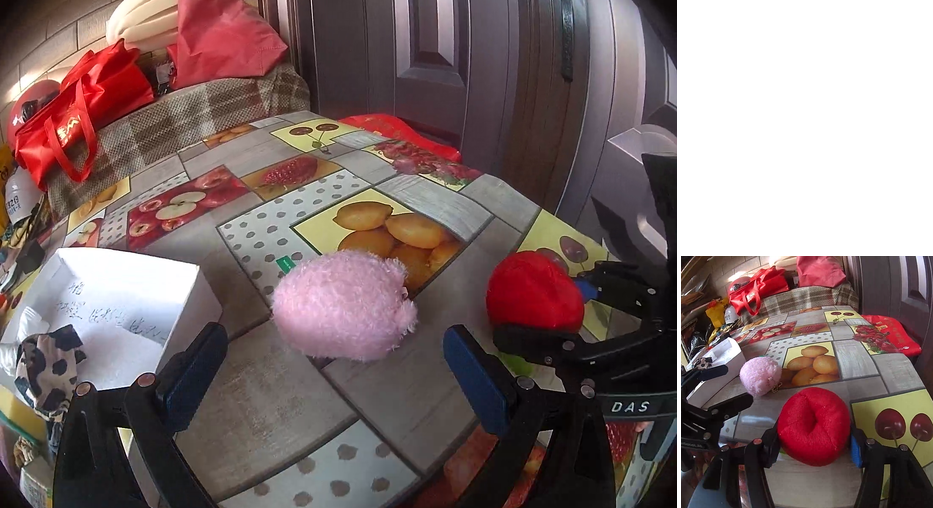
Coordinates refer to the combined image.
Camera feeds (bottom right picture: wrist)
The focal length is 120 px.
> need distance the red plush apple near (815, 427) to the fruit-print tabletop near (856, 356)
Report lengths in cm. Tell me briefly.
Best guess: 15.2 centimetres.
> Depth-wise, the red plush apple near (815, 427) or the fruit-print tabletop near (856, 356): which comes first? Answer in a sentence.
The red plush apple is in front.
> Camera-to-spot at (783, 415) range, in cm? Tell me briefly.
Depth: 9.1 centimetres.
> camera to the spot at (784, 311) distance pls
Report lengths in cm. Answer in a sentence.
That's 61.4 centimetres.
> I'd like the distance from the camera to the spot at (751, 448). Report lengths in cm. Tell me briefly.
Somewhere near 6.6 centimetres.
